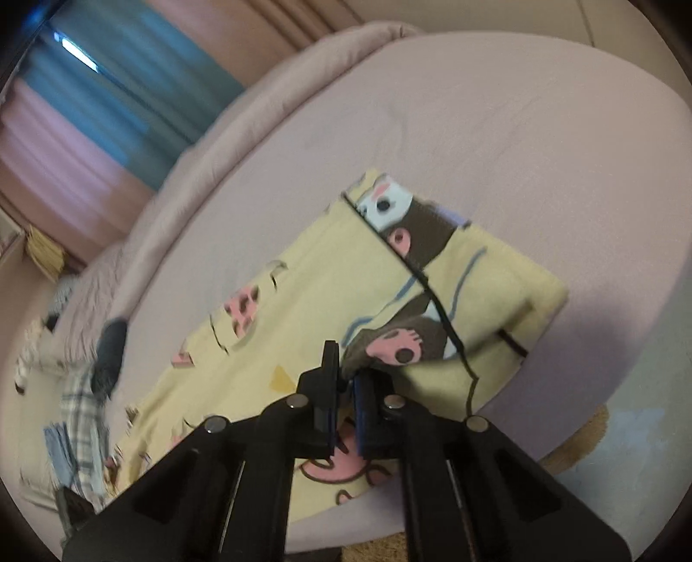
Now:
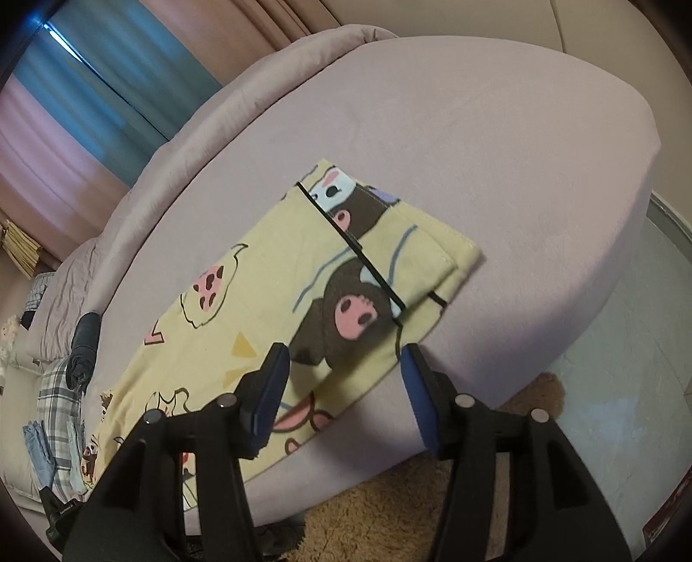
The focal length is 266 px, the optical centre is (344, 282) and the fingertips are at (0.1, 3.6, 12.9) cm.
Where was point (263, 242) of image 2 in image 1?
[304, 262]
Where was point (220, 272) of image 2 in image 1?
[255, 294]
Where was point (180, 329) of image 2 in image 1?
[211, 353]
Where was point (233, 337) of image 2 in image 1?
[271, 369]
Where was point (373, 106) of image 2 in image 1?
[418, 107]
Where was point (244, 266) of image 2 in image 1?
[282, 289]
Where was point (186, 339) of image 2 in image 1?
[217, 364]
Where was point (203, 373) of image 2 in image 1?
[236, 403]
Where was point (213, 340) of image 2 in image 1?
[248, 370]
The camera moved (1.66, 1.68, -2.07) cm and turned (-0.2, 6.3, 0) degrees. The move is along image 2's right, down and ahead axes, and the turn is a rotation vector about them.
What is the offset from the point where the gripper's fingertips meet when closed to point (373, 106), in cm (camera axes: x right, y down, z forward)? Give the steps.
In image 1: (418, 107)
Lens distortion: too large to triangulate
Depth ≈ 22.9 cm
Right of the camera ≈ 2.9 cm
Down from the camera ≈ -18.2 cm
Offset = (right, down, depth) − fingertips = (2.9, -18.2, 22.9) − (0.1, 3.6, 12.9) = (2.8, -21.8, 10.0) cm
Would closing now pinch that exact spot? no
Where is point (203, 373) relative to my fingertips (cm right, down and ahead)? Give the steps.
In image 1: (236, 403)
Lens distortion: too large to triangulate
Depth ≈ 15.4 cm
Right of the camera ≈ -9.6 cm
Down from the camera ≈ 6.2 cm
Offset = (right, down, depth) − fingertips = (-9.6, 6.2, 15.4) − (0.1, 3.6, 12.9) = (-9.7, 2.6, 2.5) cm
Would closing now pinch that exact spot? no
